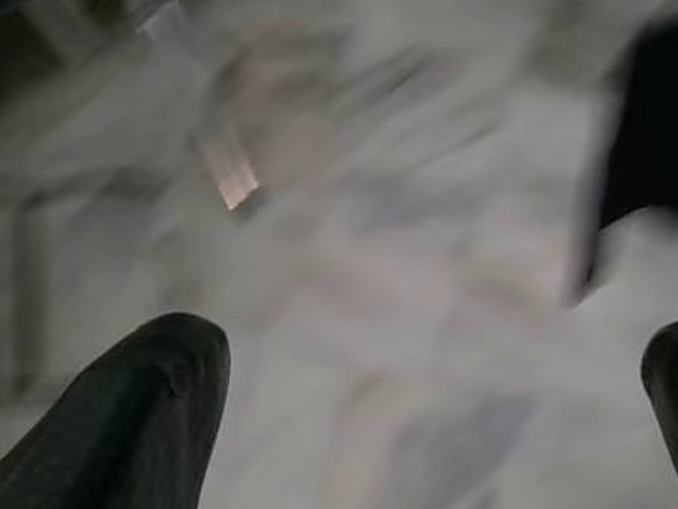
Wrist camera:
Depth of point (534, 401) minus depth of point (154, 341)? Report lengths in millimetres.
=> 722 millimetres
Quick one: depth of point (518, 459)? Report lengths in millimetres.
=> 780 millimetres
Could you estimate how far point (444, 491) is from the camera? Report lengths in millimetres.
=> 789 millimetres
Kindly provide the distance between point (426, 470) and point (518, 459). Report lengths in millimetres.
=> 115 millimetres
